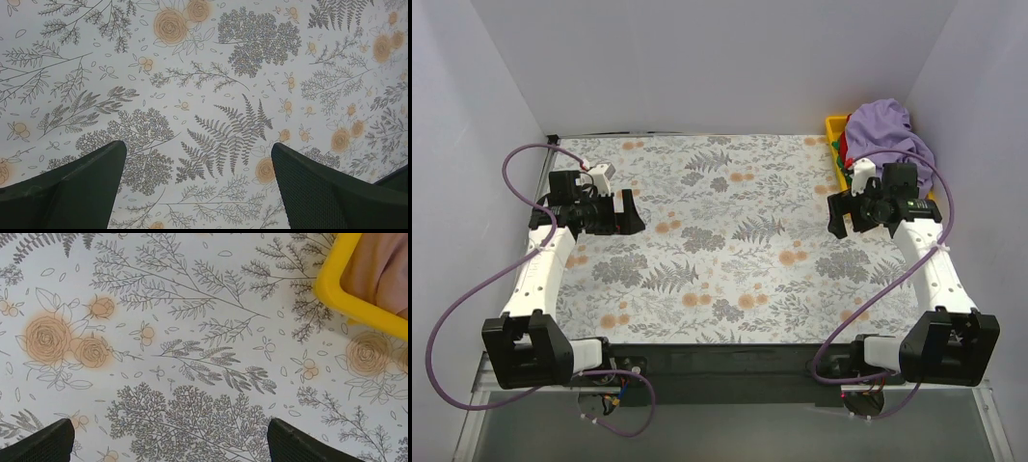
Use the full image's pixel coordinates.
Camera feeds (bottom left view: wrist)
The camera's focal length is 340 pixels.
<question>Is the pale pink shirt at (394, 261) left or right of the robot hand?</question>
<answer>Right</answer>
